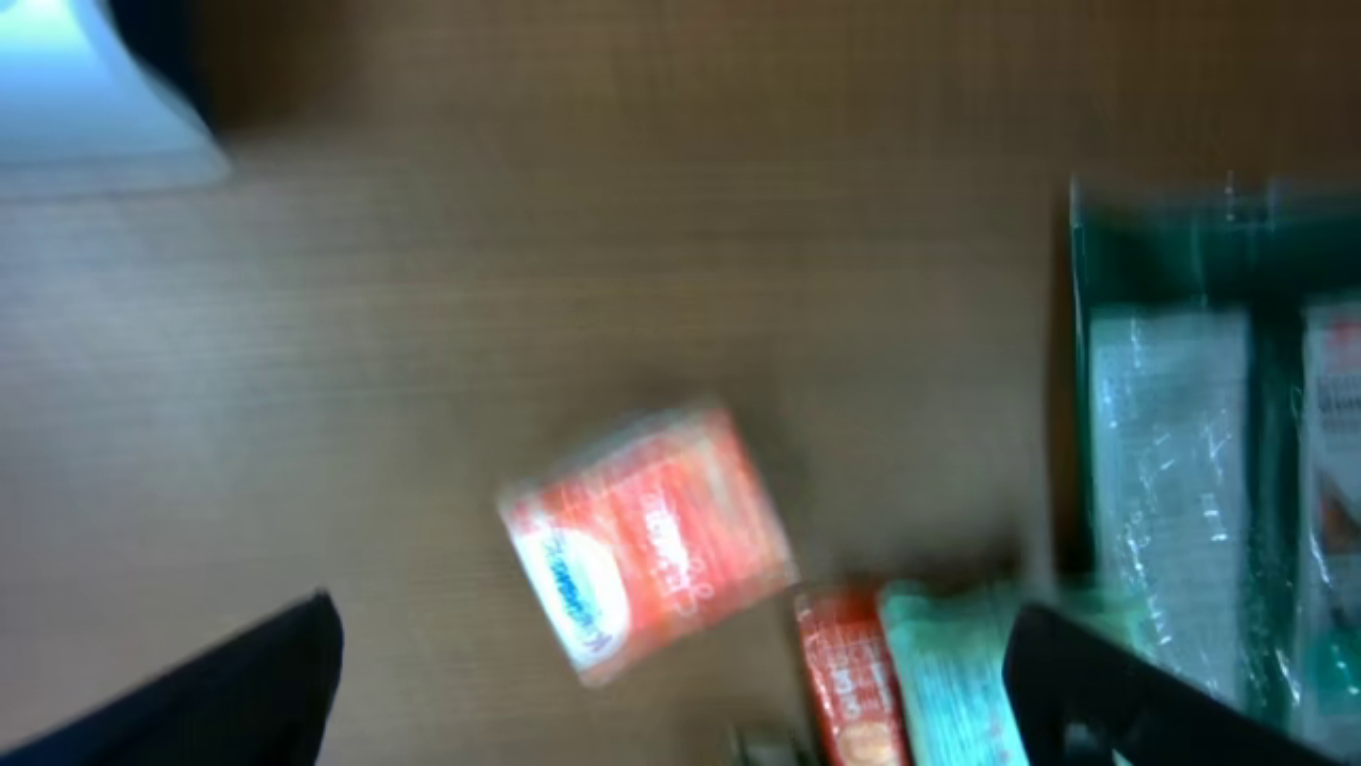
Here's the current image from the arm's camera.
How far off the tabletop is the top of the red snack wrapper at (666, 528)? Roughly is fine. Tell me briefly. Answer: Its top is 28 mm up.
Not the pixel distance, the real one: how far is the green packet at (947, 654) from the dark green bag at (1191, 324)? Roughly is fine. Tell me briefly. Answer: Roughly 136 mm.
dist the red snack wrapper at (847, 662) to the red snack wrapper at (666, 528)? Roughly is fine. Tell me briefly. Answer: My estimate is 83 mm.
